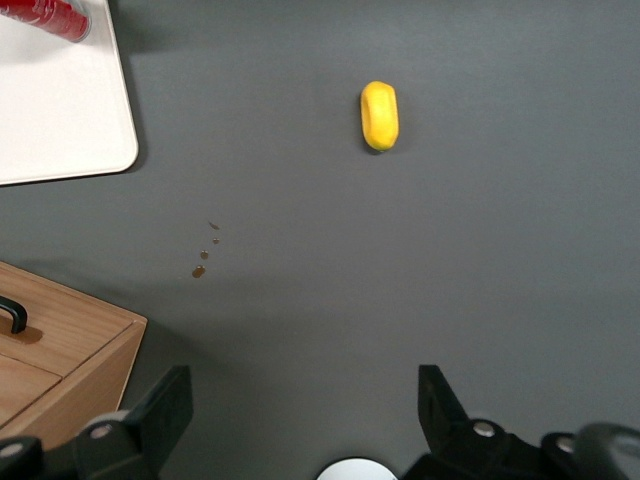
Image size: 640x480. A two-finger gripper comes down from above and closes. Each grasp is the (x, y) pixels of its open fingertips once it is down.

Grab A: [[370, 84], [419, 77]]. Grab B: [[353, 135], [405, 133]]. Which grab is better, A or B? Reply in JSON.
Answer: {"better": "B", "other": "finger_hits_object"}

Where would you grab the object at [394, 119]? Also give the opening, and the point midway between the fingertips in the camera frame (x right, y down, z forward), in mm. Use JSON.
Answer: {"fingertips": [[354, 119], [402, 114]], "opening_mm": 62, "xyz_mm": [68, -158, 492]}

